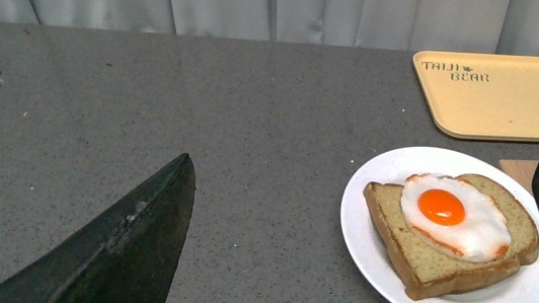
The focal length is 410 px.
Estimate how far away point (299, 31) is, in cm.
73.3
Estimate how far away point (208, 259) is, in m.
0.361
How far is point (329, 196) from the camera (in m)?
0.436
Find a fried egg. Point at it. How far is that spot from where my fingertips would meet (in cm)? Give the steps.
Where the fingertips would meet: at (364, 167), depth ~ 10.2 cm
Fried egg: at (456, 219), depth ~ 34.1 cm
Ahead = object depth - fingertip depth = 34.1 - 10.2 = 23.9 cm
Right of the fingertips ~ 10.2 cm
Down from the fingertips ~ 8.7 cm
Straight-line distance = sqrt(ahead**2 + right**2 + down**2) = sqrt(23.9**2 + 10.2**2 + 8.7**2) = 27.4 cm
